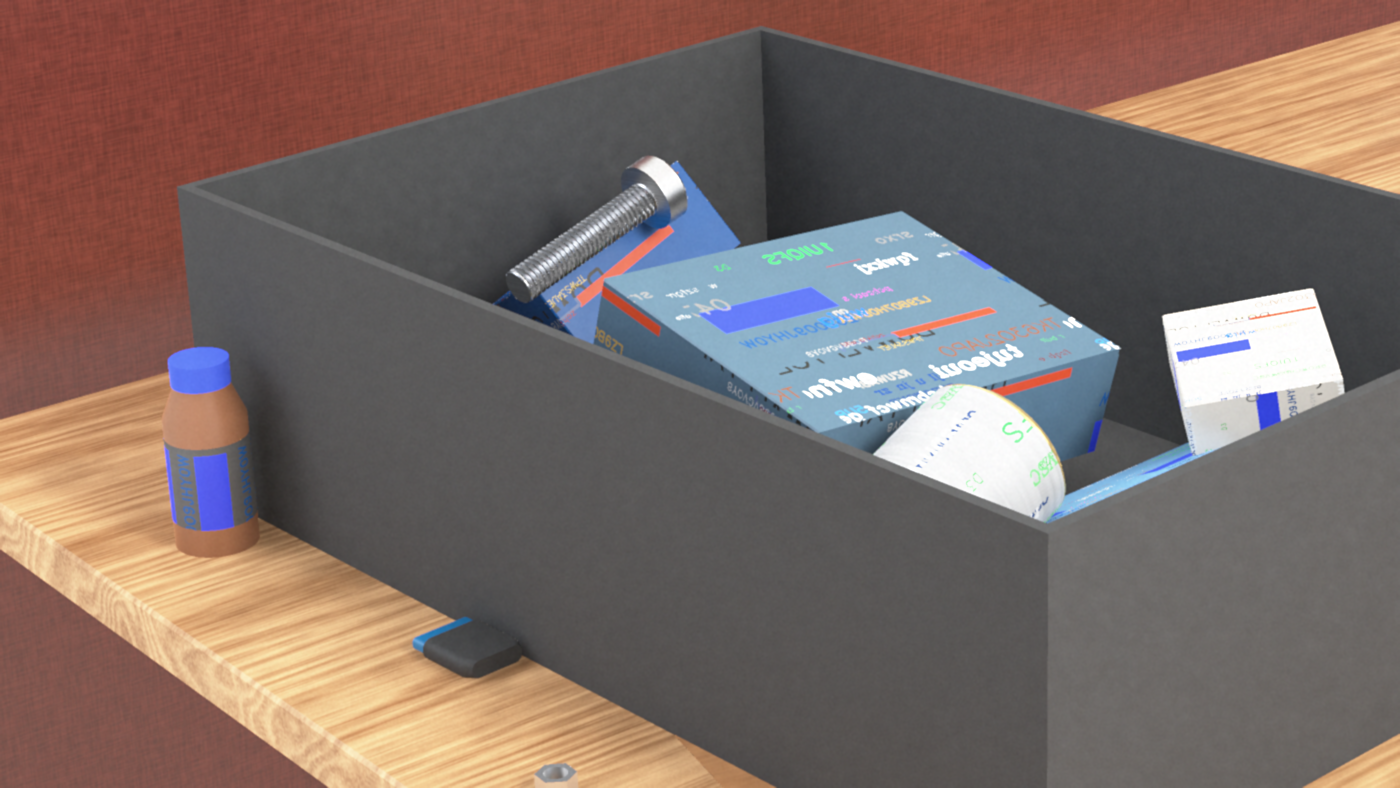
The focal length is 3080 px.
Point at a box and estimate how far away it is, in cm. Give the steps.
Position in the image: (860, 332)
Endpoints: (696, 257), (1102, 417)
Apparent span = √((1102 − 696)² + (417 − 257)²) = 436 px
Actual span ≈ 20.7 cm
Distance from the camera = focal length × actual span / apparent span = 3080 × 20.7 / 436 = 146.2 cm
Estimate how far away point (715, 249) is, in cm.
168.6
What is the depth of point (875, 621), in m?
1.229
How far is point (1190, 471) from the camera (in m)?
1.185
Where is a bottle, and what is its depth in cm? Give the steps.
Position in the image: (208, 457)
Endpoints: (196, 348), (220, 556)
Apparent span = √((220 − 196)² + (556 − 348)²) = 209 px
Actual span ≈ 10.6 cm
Distance from the camera = focal length × actual span / apparent span = 3080 × 10.6 / 209 = 156.2 cm
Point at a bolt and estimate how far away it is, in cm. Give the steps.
Position in the image: (637, 205)
Endpoints: (511, 291), (678, 175)
Apparent span = √((678 − 511)² + (291 − 175)²) = 203 px
Actual span ≈ 11.3 cm
Distance from the camera = focal length × actual span / apparent span = 3080 × 11.3 / 203 = 171.4 cm
